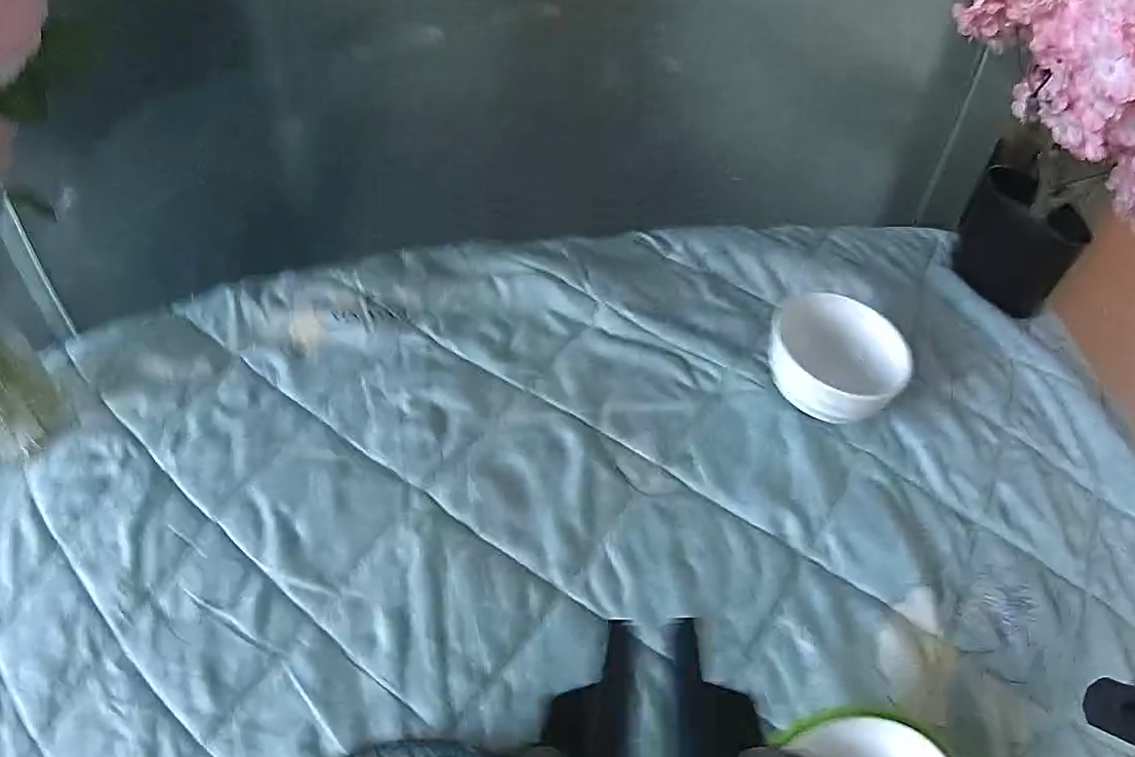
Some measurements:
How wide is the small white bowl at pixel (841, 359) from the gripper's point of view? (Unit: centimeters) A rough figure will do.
10 centimetres.
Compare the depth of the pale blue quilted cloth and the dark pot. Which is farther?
The dark pot.
